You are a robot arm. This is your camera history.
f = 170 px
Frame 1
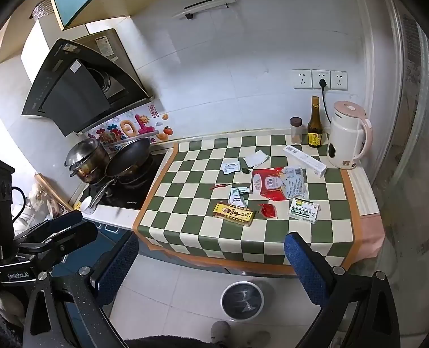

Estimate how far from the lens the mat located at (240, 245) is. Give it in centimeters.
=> 53.1
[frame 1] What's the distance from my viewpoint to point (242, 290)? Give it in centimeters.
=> 93.4
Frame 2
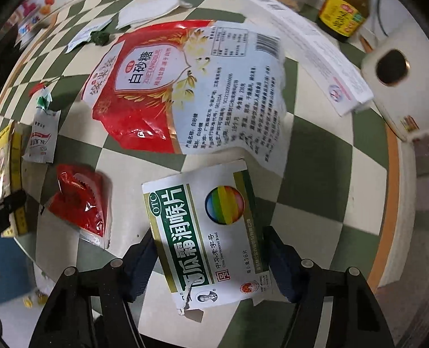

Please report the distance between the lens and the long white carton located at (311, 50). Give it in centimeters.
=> 11.8
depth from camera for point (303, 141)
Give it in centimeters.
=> 12.1
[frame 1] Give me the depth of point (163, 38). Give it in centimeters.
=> 57.4
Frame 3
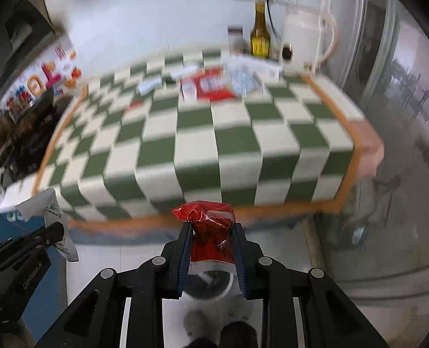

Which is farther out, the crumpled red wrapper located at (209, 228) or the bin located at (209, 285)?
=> bin
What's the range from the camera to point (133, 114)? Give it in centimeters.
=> 39.1
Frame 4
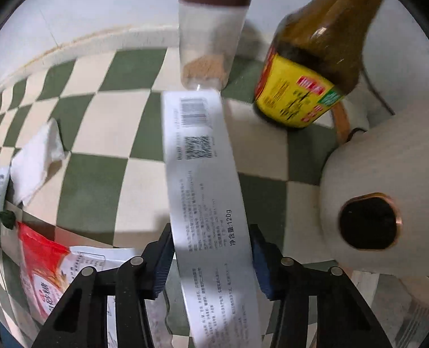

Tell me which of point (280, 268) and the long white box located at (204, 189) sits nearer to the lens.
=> point (280, 268)
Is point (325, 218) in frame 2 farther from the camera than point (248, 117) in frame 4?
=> no
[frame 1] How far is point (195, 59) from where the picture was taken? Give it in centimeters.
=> 64.7
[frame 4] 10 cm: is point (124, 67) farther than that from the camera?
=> yes
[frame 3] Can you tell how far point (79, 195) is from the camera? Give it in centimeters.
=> 30.4
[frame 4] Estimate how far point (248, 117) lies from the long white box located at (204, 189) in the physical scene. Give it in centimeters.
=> 9.0
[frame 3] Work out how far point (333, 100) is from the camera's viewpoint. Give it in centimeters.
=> 37.5
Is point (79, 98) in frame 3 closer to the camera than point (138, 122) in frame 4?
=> no
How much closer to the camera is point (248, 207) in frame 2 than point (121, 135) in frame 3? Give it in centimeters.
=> 25.0
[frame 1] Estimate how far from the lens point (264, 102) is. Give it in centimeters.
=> 74.4
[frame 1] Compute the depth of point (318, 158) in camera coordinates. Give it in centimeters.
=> 66.7
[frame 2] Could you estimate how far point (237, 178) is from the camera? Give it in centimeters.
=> 10.5
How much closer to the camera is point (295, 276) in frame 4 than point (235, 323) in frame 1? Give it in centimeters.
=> 79.8
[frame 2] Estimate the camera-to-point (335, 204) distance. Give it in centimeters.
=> 11.4
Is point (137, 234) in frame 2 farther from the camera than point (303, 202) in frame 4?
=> no
